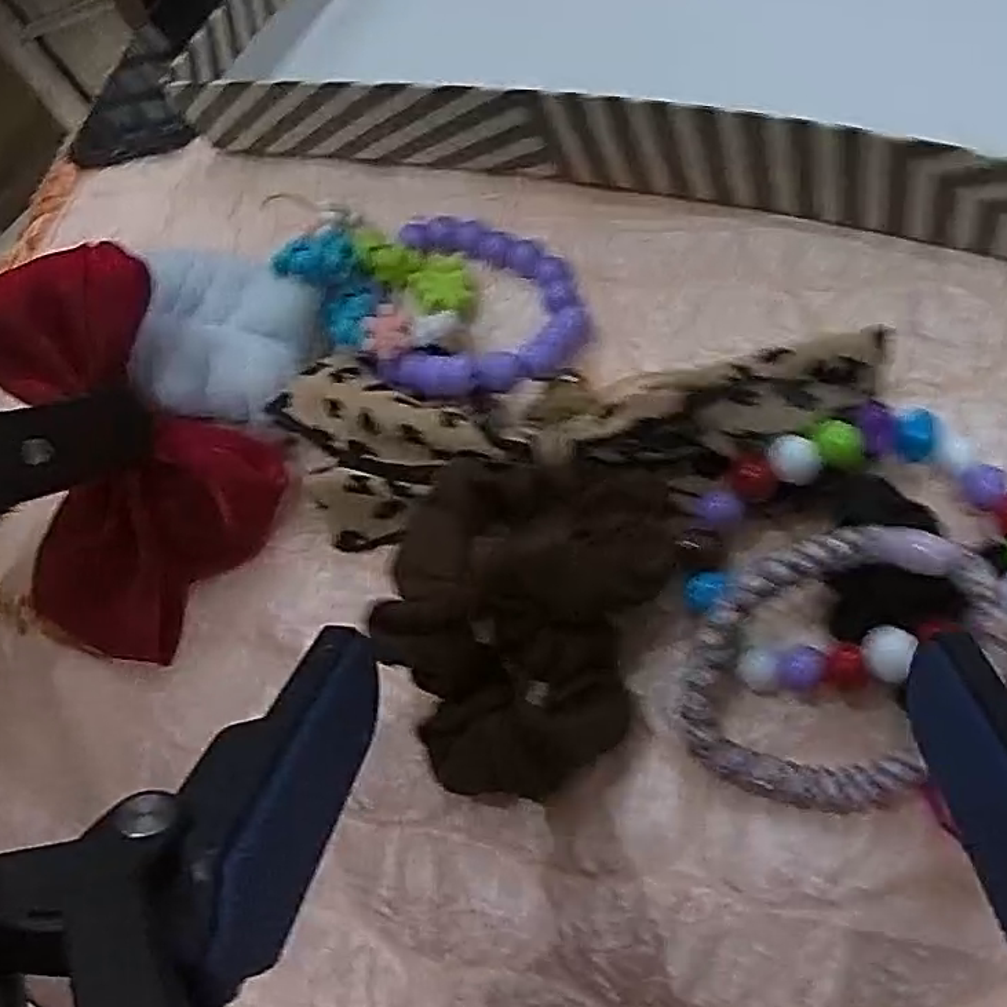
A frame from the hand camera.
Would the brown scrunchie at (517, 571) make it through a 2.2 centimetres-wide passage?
No

